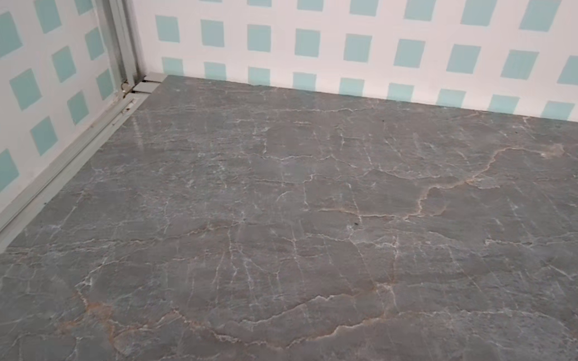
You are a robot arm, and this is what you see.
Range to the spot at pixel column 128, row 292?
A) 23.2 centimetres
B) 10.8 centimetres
A) 23.2 centimetres
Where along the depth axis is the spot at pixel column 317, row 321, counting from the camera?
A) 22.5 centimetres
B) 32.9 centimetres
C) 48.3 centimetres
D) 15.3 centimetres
A) 22.5 centimetres
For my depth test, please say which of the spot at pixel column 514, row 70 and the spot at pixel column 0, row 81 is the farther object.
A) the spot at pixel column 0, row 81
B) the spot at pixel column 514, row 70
B) the spot at pixel column 514, row 70
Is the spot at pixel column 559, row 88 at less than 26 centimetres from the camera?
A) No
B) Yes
A) No
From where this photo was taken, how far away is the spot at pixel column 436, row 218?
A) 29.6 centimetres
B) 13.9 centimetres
A) 29.6 centimetres
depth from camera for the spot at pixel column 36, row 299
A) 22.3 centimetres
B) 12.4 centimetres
A) 22.3 centimetres
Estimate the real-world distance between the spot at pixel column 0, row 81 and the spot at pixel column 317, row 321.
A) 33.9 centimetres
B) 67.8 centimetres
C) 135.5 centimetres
A) 33.9 centimetres
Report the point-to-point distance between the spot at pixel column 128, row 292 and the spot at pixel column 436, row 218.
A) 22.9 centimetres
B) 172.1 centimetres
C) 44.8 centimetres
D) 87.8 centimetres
A) 22.9 centimetres
